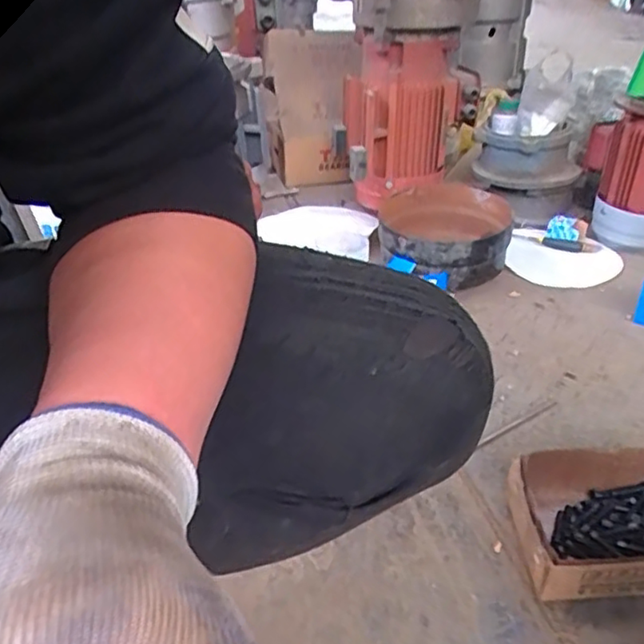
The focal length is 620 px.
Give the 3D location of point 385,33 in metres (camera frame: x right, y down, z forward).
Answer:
(0.127, -0.579, 1.245)

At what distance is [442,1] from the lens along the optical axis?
3.969 feet

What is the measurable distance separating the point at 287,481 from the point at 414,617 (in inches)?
13.10

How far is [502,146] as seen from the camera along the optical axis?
1.418 m

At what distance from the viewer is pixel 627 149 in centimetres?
128.3

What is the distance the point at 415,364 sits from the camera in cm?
36.0

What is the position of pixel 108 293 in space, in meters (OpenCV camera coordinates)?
(-0.085, -0.011, 0.248)

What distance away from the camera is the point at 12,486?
0.173 meters

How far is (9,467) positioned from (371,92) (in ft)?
4.245

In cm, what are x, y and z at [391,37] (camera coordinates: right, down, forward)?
(14.0, -57.2, 124.6)

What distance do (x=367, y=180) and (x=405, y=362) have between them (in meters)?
1.060

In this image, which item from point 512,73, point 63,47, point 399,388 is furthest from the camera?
point 512,73

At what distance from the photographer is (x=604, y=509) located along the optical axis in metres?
0.693

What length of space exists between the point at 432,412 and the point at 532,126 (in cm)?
121.8

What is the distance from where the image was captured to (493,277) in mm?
1163

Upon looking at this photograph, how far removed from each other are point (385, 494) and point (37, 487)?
247 millimetres

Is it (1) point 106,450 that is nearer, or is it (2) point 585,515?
(1) point 106,450

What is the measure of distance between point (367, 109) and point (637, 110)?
0.535 meters

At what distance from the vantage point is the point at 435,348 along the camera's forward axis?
1.215ft

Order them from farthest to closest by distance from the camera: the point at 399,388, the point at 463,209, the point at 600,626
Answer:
the point at 463,209 → the point at 600,626 → the point at 399,388

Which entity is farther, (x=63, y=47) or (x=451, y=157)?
(x=451, y=157)

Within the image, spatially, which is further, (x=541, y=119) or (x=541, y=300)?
(x=541, y=119)

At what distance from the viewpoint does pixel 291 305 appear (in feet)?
1.229
